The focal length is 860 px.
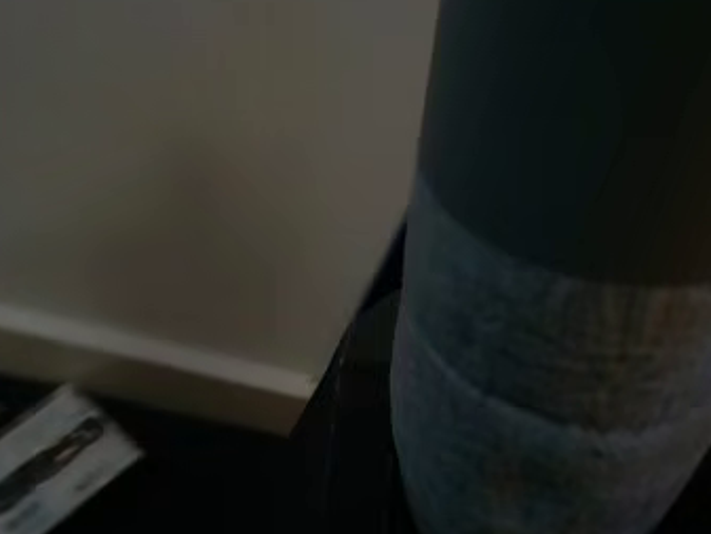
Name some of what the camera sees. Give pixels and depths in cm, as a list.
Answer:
- boxed card [39,463]: 69.5 cm

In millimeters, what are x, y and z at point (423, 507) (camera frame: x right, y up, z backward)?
(5, -18, -64)

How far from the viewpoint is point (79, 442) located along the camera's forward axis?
70.5 cm

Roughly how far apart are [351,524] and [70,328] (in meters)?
0.66

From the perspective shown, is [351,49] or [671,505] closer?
[671,505]

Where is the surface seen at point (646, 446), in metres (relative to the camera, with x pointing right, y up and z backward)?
(0.019, -0.012, -0.056)

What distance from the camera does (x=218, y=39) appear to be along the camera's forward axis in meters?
0.41

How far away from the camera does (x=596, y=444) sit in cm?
5.5

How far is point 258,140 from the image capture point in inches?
18.32

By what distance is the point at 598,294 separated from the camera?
5.1cm

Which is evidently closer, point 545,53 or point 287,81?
point 545,53

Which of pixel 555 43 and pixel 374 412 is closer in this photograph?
pixel 555 43

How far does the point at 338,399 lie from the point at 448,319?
0.02 metres

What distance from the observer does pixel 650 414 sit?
0.05m

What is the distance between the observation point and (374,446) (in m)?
0.07

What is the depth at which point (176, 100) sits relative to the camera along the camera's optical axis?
0.45m

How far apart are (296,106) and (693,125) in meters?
0.40

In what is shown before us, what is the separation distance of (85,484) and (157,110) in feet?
1.16
